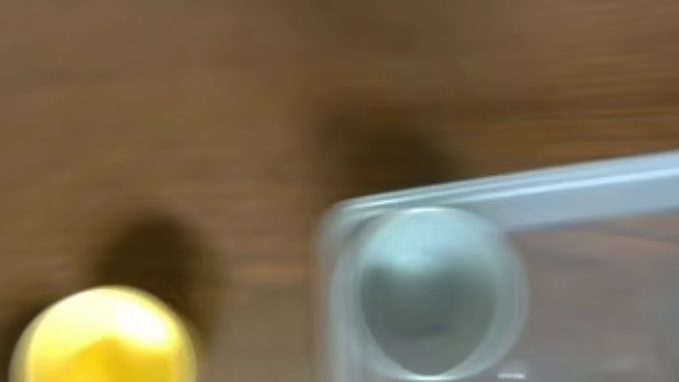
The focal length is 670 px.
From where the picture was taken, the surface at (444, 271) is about 38 cm away.
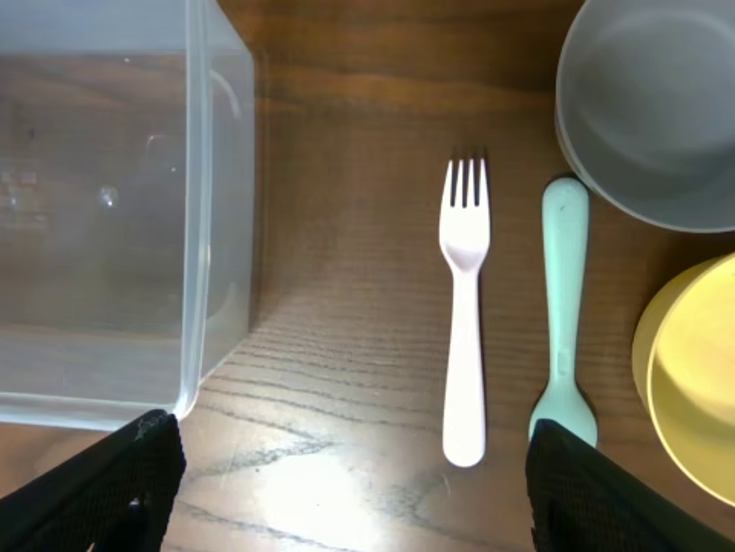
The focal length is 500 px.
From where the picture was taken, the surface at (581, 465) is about 8 cm away.
